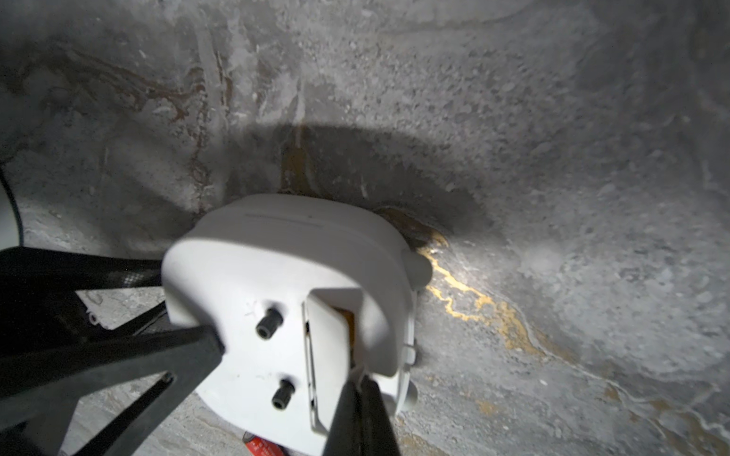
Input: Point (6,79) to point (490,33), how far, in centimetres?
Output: approximately 21.9 cm
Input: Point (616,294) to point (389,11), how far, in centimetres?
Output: approximately 11.3 cm
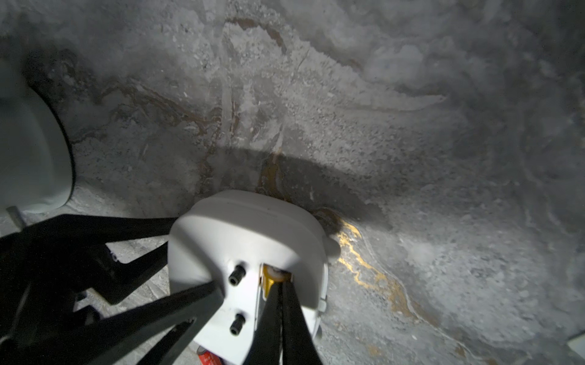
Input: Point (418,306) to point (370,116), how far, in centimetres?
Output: approximately 10.5 cm
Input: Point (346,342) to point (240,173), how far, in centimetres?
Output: approximately 12.9 cm
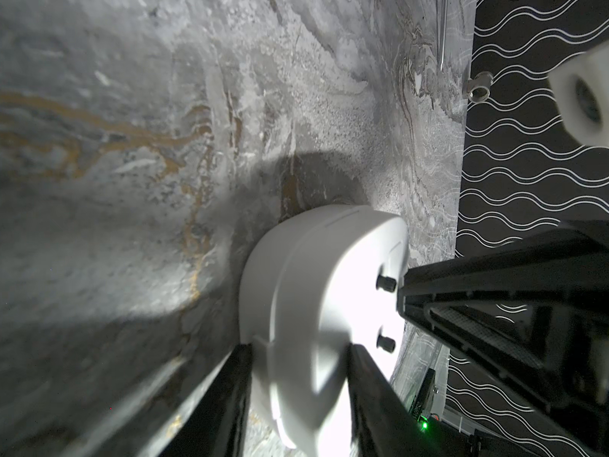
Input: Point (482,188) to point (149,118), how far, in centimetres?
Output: approximately 61.0 cm
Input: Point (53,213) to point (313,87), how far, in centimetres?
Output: approximately 9.9 cm
